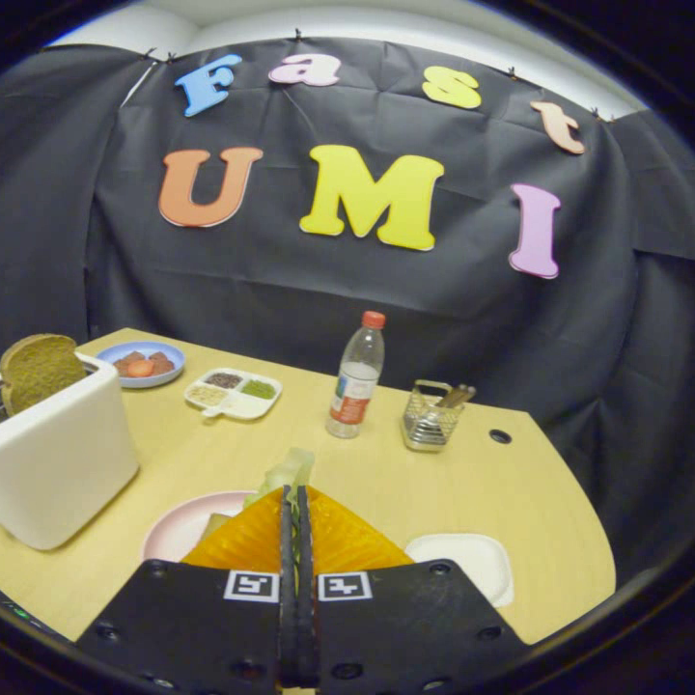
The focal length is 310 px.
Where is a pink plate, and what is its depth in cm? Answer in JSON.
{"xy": [176, 532], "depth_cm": 23.9}
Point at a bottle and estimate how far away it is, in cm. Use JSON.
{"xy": [364, 348], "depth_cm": 44.4}
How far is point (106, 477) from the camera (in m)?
0.256
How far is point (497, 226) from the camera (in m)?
0.645
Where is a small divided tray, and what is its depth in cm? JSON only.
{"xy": [214, 394], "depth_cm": 53.8}
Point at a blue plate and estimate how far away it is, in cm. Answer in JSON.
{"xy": [146, 346], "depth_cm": 66.5}
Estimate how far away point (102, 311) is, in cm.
87.8
